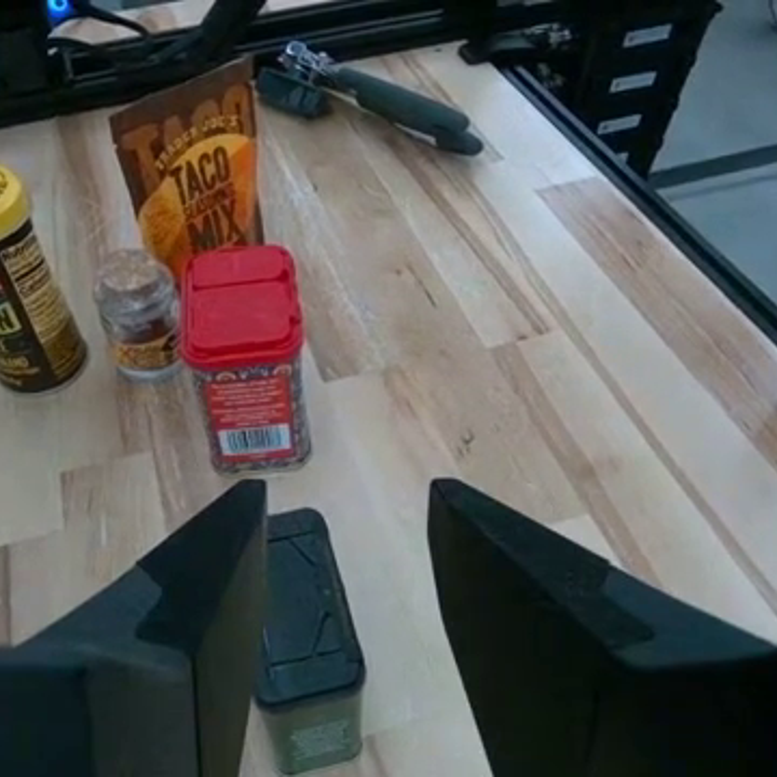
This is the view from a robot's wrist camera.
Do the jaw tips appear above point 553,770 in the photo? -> Yes.
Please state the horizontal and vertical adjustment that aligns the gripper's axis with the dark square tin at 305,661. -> 0.7 cm to the left, then 7.6 cm down.
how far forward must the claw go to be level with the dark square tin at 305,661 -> 5.6 cm.
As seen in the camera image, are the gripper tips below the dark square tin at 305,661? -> No.
